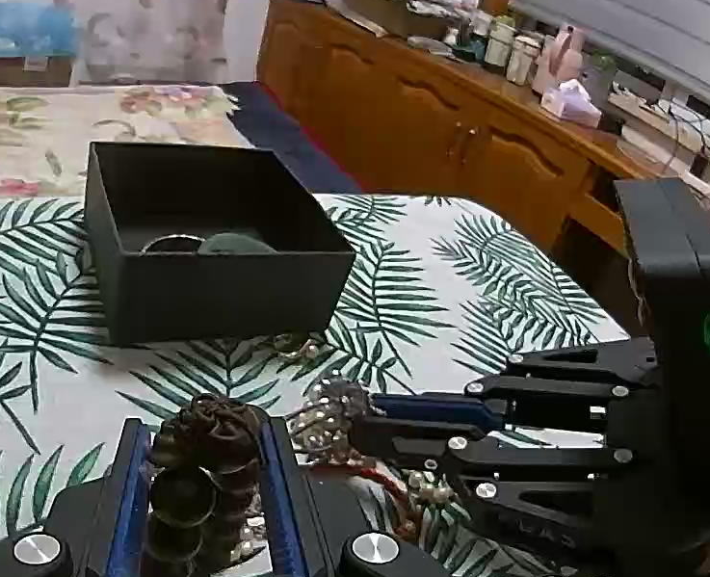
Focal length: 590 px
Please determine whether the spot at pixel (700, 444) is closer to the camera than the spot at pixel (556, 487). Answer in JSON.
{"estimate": true}

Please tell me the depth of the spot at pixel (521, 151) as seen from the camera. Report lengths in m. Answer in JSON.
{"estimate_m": 1.51}

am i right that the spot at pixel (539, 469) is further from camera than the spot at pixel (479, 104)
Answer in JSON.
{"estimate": false}

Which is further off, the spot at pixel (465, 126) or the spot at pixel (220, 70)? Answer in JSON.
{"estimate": "spot at pixel (220, 70)"}

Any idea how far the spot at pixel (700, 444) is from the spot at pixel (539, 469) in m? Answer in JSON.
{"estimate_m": 0.06}

